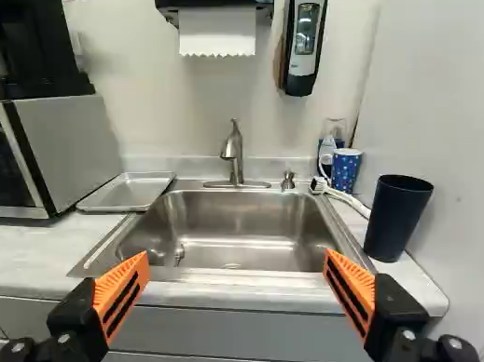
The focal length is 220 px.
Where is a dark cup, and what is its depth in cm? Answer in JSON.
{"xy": [403, 196], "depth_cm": 39.2}
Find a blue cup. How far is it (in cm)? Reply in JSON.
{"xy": [347, 158], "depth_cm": 70.7}
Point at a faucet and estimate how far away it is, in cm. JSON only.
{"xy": [230, 152], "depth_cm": 59.3}
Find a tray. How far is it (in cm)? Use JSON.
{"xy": [131, 192], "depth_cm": 80.2}
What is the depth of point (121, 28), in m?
0.73
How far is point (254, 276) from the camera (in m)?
0.44
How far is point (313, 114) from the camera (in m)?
0.82
